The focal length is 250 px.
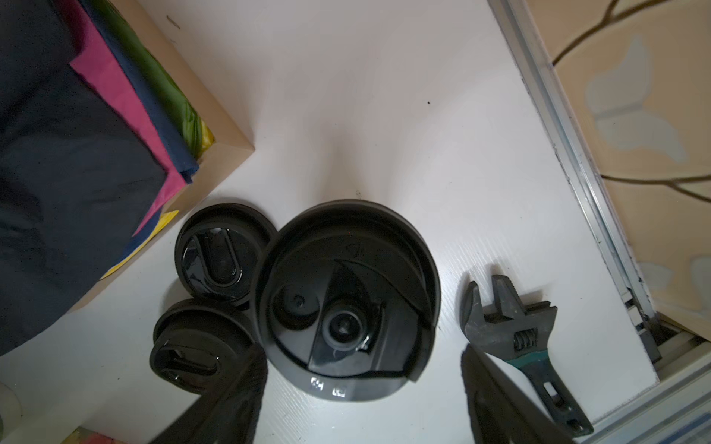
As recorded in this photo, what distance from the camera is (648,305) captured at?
28.7 cm

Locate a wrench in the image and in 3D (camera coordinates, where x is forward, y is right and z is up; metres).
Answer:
(509, 327), at (0.221, 0.138, -0.088)

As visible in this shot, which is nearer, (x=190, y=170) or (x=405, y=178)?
(x=190, y=170)

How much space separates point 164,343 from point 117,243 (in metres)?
0.084

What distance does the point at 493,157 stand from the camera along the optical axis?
214 mm

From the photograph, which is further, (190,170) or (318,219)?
(190,170)

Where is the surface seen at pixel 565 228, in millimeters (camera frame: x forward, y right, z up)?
(224, 194, -6)

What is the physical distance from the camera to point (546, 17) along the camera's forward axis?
0.229m

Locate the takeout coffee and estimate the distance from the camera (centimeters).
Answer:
(347, 296), 10.1 centimeters

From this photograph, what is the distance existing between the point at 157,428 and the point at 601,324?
440 mm

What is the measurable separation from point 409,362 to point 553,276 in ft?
0.678

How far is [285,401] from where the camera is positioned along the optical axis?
24.9 centimetres

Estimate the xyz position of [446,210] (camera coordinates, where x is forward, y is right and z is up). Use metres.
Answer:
(0.221, 0.082, 0.010)

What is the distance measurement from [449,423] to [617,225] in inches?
10.83

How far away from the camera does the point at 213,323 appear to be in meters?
0.202

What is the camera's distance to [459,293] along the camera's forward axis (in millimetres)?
233

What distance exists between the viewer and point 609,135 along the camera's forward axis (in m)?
0.236

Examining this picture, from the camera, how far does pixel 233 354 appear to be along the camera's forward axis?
204mm
